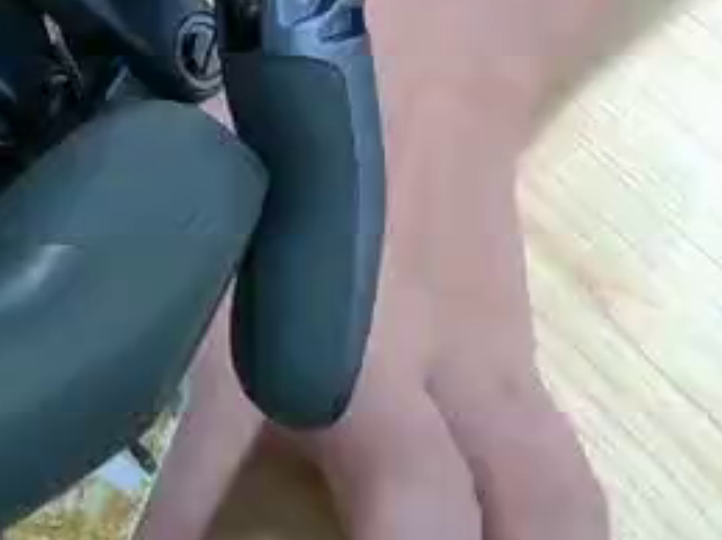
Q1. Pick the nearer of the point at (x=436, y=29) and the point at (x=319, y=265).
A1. point at (x=319, y=265)

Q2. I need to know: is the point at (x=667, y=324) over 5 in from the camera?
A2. yes

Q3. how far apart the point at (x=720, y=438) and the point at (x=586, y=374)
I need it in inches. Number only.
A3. 1.0

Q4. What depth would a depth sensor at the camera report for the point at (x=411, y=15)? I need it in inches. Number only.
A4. 9.2

